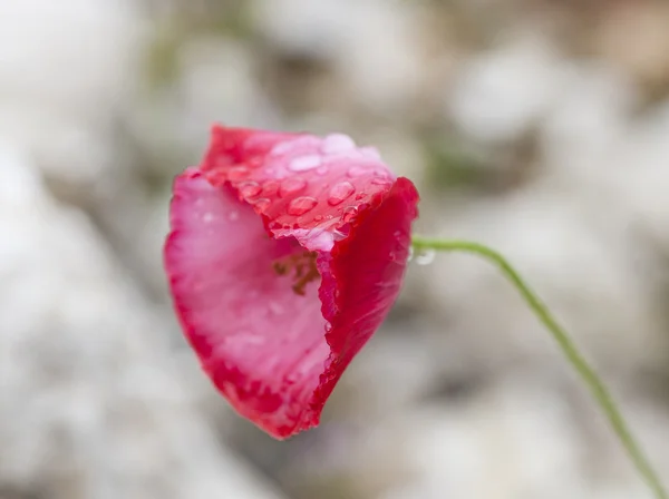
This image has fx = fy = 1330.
the poppy flower how wide
(A) 25 millimetres
(B) 49 millimetres
B
Give me the depth of the poppy flower.
(A) 229 millimetres
(B) 396 millimetres
(C) 132 millimetres
A
What's the depth of the flower center in this frame?
(A) 376 millimetres
(B) 229 millimetres
B
